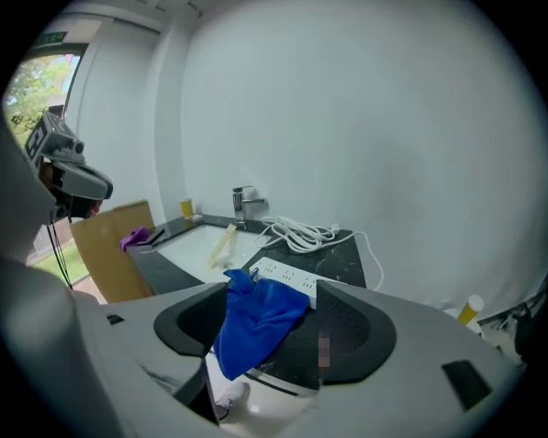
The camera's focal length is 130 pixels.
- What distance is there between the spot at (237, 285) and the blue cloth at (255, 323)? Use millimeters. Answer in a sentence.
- The distance is about 86 mm.
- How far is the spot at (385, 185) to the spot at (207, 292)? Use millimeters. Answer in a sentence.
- I'd say 698 mm.
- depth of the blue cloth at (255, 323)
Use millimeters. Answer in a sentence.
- It's about 199 mm away.
